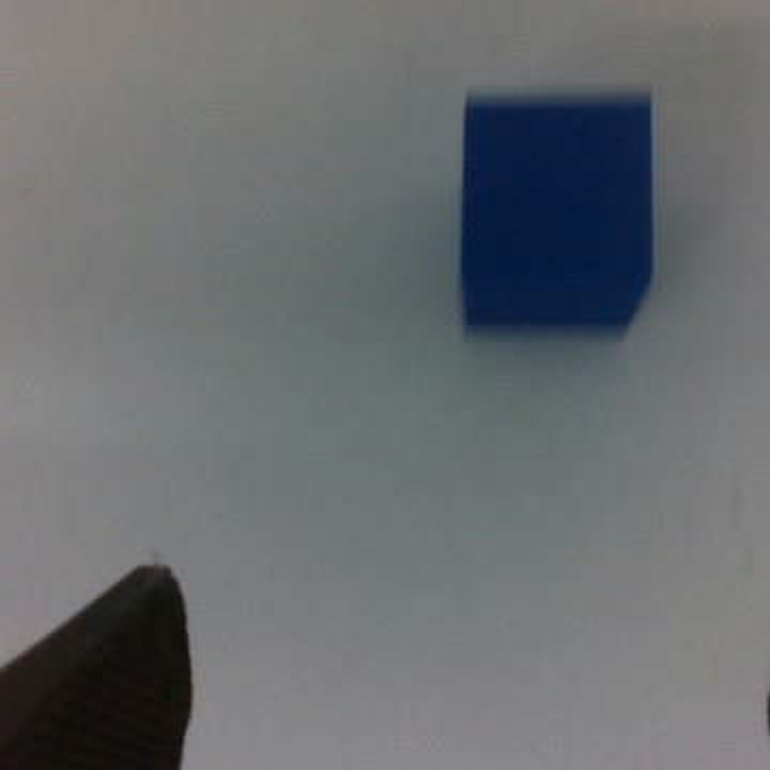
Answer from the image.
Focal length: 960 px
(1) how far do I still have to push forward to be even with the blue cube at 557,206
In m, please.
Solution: 0.153
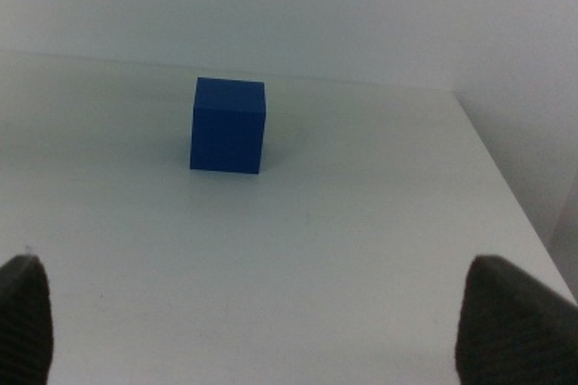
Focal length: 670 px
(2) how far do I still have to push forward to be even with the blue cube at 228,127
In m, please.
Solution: 0.340
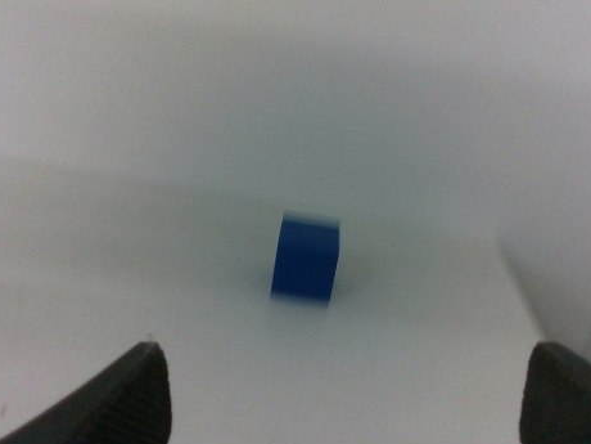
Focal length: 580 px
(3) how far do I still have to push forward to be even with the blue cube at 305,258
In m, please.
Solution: 0.334
